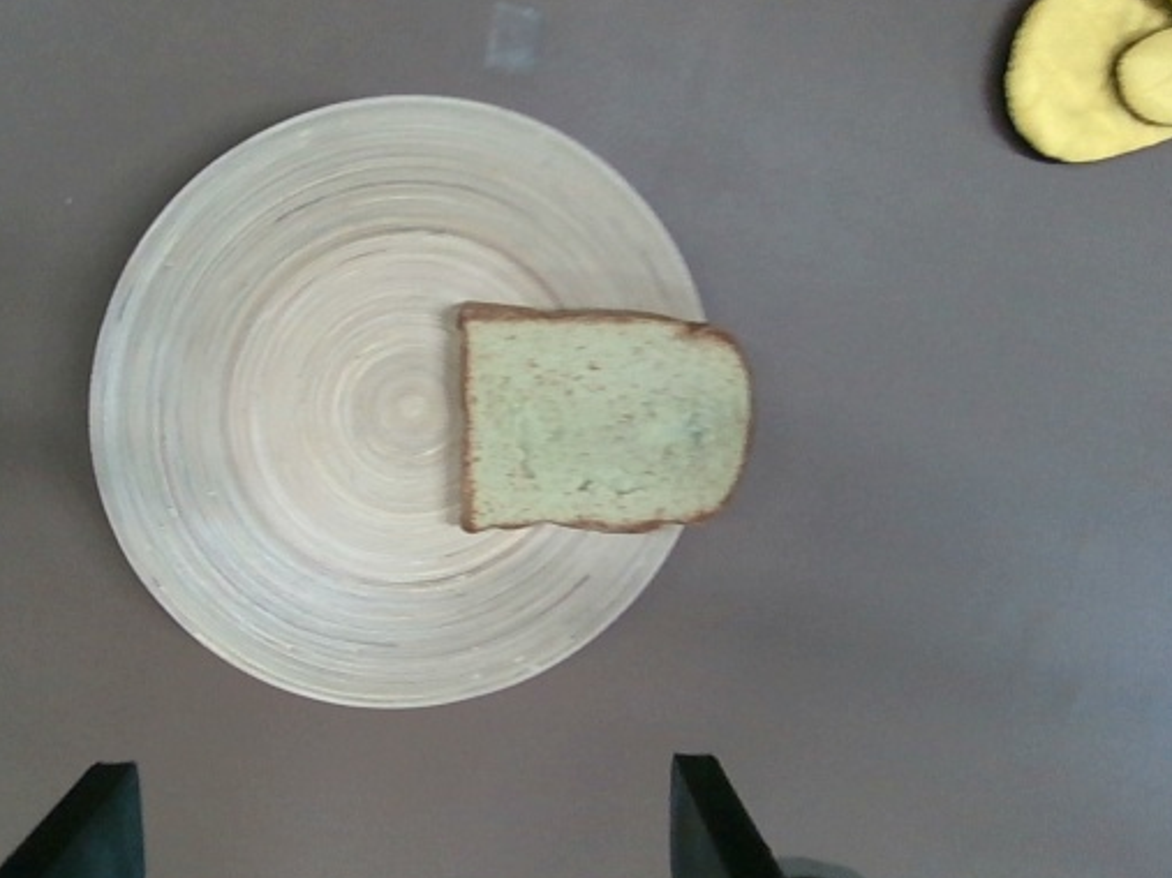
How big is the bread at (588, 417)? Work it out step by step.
Real size ≈ 13.9 cm
Opposite edges: (465, 417), (750, 417)
Size in the image = 750 − 465 = 285 px
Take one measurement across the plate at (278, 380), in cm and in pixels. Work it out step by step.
Real size ≈ 30.3 cm
Opposite edges: (359, 702), (424, 98)
Size in the image = √((424 − 359)² + (702 − 98)²) = 607 px
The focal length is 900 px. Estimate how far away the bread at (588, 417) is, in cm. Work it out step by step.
Depth = focal length × real size ÷ size in the image = 900 × 13.9 ÷ 285 = 43.9 cm
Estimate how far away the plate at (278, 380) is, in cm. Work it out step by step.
Depth = focal length × real size ÷ size in the image = 900 × 30.3 ÷ 607 = 44.9 cm
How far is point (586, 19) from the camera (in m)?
0.431
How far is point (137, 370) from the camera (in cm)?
41.0
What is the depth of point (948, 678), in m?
0.589
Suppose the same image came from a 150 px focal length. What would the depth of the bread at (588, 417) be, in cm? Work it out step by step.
Depth = focal length × real size ÷ size in the image = 150 × 13.9 ÷ 285 = 7.3 cm
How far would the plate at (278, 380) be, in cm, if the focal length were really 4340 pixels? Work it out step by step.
Depth = focal length × real size ÷ size in the image = 4340 × 30.3 ÷ 607 = 216.6 cm
